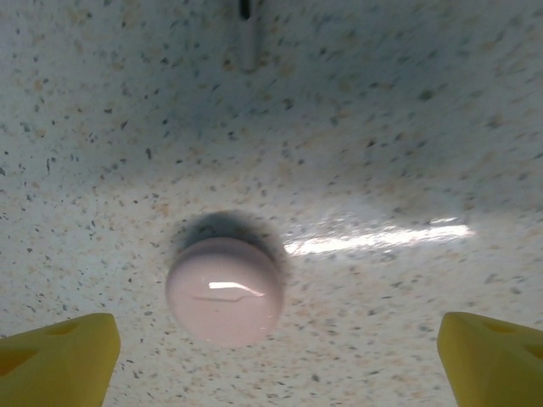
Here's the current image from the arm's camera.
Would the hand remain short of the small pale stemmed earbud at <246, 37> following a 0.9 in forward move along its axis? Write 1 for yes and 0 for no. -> 1
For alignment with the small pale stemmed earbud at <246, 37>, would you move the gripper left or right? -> Left
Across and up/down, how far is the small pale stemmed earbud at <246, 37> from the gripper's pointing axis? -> 0.4 in left, 2.9 in up
